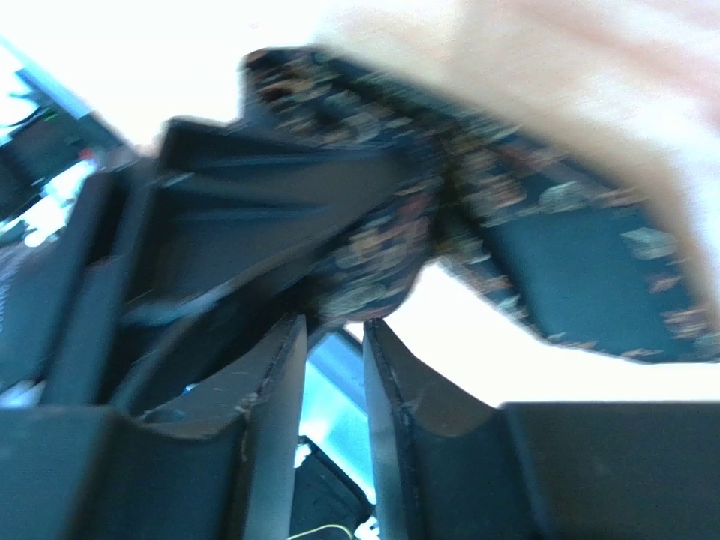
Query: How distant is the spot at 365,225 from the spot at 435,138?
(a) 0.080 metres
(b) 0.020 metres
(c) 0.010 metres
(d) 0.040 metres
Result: d
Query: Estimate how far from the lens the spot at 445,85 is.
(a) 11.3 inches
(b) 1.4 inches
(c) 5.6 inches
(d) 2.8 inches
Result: c
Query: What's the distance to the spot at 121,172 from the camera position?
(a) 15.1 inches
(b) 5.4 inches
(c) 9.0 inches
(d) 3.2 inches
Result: b
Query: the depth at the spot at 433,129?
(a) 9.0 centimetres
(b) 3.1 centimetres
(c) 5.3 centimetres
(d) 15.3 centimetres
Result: d
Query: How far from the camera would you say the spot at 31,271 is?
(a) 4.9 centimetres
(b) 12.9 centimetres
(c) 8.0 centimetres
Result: b
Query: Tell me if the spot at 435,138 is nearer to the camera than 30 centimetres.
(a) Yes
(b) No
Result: a
